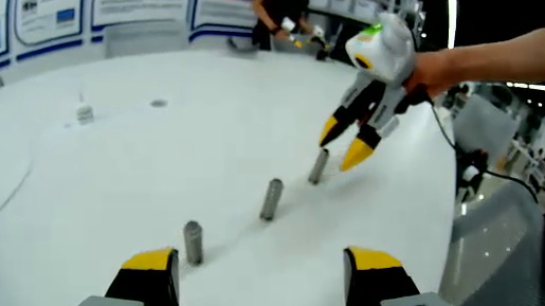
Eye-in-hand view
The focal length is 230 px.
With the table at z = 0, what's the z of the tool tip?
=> 9 cm
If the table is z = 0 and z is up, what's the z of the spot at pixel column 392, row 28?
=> 23 cm
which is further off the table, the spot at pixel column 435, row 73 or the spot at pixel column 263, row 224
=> the spot at pixel column 435, row 73
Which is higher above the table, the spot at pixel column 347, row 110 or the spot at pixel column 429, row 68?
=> the spot at pixel column 429, row 68
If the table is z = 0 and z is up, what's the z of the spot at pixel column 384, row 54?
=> 20 cm
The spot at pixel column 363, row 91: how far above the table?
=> 14 cm
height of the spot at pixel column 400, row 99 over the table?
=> 16 cm
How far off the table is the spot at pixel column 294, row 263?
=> 0 cm
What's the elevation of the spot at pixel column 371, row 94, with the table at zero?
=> 14 cm
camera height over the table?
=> 20 cm
